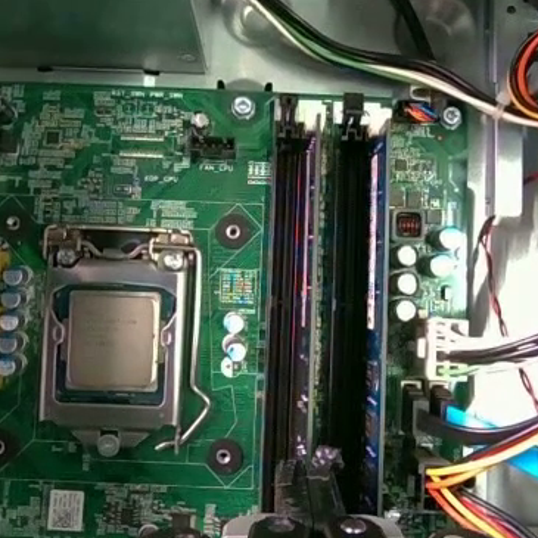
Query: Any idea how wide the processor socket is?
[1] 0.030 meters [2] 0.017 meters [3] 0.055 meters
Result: 1
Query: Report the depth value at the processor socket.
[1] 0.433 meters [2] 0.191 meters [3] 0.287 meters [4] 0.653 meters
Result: 2
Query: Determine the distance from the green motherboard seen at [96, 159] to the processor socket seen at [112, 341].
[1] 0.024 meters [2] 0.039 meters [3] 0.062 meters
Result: 3
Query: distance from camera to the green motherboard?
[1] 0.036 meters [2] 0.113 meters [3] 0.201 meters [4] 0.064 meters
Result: 3
